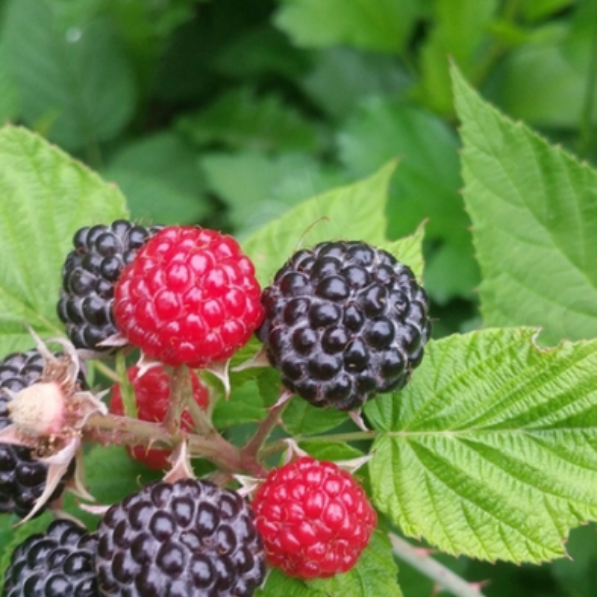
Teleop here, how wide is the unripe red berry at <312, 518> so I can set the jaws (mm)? Approximately 10 millimeters.
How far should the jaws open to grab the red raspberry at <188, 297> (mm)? Close to 12 millimeters.
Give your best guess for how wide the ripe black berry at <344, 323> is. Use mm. Close to 14 millimeters.
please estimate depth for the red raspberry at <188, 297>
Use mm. It's 106 millimeters away.
